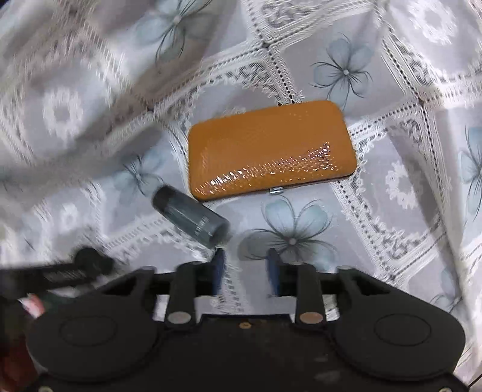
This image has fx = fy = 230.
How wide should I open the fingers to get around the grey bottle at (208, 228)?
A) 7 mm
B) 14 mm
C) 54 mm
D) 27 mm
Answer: D)
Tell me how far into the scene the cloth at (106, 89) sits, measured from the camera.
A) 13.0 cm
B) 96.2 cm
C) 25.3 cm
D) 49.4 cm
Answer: A)
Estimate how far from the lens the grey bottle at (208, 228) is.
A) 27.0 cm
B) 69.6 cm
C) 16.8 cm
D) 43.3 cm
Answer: C)
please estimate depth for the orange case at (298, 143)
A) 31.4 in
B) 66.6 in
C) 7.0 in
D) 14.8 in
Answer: C)
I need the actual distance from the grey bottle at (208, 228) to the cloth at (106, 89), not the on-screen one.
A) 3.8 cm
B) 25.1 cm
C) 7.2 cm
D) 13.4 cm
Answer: D)
